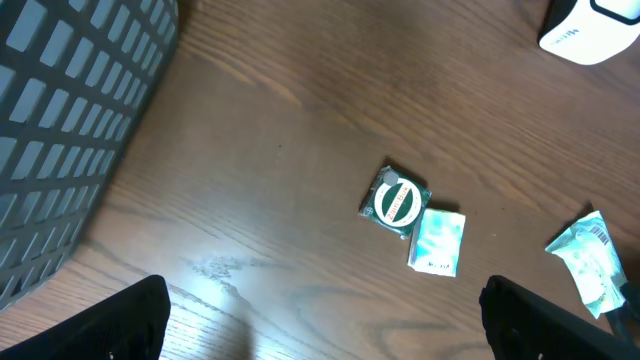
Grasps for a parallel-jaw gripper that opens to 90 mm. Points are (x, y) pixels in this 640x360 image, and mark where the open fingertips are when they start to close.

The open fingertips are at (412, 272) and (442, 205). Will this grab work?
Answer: Yes

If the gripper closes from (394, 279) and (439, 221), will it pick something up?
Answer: No

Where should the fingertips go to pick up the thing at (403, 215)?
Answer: [[392, 241], [432, 189]]

